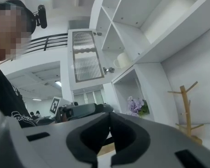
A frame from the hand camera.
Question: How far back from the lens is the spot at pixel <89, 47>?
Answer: 56.5 cm

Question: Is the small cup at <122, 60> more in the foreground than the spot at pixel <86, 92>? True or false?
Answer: True

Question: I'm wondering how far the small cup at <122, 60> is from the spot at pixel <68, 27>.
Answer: 378.1 cm

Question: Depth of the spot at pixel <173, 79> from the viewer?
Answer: 28.1 cm

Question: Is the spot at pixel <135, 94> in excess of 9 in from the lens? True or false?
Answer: True

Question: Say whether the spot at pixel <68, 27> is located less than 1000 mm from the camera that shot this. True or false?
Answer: False

